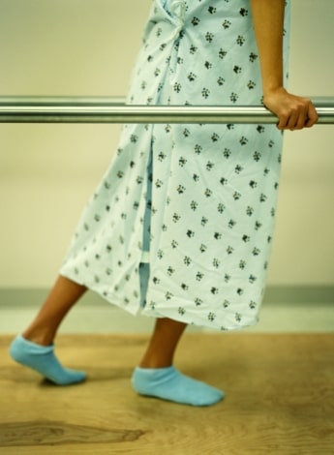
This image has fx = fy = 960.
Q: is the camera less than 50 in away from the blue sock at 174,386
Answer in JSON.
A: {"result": false}
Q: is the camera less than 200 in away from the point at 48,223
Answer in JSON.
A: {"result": true}
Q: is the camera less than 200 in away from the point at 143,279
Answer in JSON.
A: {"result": true}
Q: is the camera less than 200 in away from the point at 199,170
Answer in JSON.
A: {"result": true}
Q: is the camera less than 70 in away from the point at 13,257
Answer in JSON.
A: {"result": false}
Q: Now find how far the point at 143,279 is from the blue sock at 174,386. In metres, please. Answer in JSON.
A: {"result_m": 0.325}
